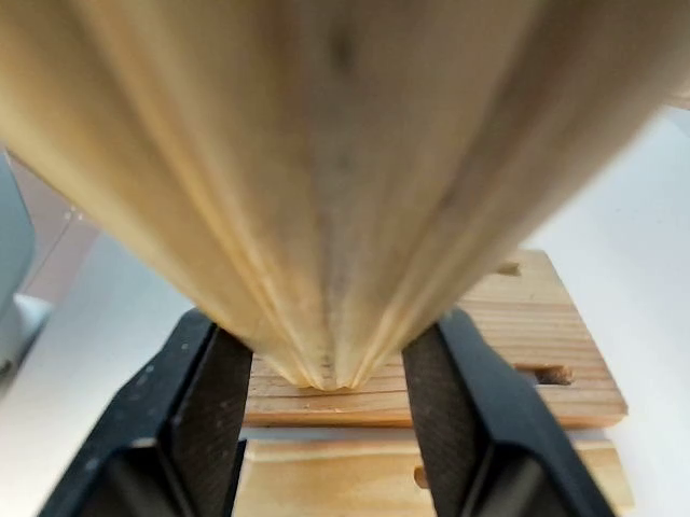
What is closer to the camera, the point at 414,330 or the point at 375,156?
the point at 375,156

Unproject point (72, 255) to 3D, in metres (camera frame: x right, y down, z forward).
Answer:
(-0.191, -0.015, 0.235)

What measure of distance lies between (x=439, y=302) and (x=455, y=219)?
22 millimetres

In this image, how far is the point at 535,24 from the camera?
3.3 centimetres

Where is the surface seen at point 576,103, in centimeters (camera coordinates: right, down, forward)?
(2.7, -2.0, 3.8)

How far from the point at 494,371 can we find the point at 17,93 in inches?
3.11

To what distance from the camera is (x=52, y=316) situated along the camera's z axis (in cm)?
20.6

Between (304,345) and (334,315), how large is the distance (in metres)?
0.014

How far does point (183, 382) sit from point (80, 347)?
0.188 metres

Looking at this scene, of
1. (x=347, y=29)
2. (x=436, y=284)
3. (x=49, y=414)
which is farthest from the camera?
(x=49, y=414)

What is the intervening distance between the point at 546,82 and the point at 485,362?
0.046 m

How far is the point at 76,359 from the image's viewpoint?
0.192m

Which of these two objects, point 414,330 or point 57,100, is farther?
point 414,330

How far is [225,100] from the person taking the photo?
0.036m

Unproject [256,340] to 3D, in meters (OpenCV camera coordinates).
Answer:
(-0.019, 0.015, 0.075)

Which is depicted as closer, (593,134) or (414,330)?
(593,134)

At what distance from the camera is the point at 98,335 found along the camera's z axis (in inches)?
7.97

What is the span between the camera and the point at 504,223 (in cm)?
5.0

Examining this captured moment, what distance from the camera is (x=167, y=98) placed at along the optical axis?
1.43 inches

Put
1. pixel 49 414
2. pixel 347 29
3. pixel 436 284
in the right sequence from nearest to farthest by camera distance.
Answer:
pixel 347 29 → pixel 436 284 → pixel 49 414

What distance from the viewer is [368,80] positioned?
0.113 ft

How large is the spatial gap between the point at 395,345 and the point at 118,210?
5.9cm

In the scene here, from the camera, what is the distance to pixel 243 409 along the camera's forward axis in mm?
81
